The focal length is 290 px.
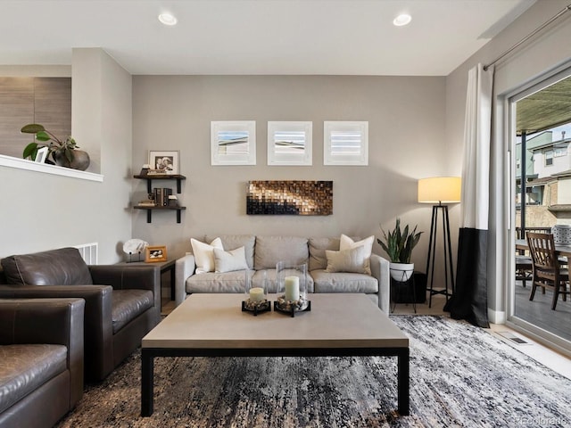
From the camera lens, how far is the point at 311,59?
11.3 feet

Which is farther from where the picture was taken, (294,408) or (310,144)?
(310,144)

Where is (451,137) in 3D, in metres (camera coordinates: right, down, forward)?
(2.15, -0.99, 3.79)

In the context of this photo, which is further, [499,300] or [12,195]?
[499,300]

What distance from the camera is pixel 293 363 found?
2145mm

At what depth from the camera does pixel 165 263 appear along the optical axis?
3.37 m

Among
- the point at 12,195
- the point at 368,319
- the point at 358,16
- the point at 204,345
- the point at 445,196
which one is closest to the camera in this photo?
the point at 204,345

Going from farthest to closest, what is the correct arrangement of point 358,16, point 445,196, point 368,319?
point 445,196, point 358,16, point 368,319

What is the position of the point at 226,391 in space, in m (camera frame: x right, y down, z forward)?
(-0.37, 1.10, 1.80)

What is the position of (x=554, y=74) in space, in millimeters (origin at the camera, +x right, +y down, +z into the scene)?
(2273, -1180, 2469)

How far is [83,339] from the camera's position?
1.68 metres

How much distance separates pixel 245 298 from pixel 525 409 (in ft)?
5.98

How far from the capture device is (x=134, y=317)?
2273 millimetres

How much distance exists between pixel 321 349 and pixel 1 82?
495cm

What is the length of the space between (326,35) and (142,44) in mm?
1961

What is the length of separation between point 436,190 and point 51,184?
3.89m

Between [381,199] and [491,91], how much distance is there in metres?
1.63

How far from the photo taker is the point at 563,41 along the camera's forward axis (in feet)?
7.40

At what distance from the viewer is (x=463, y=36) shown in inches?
118

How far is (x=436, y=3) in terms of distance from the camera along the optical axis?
2.52 meters

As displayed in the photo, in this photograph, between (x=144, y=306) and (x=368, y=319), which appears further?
(x=144, y=306)

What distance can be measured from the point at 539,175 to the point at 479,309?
1.39 m

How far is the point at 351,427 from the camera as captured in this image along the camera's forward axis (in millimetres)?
1500
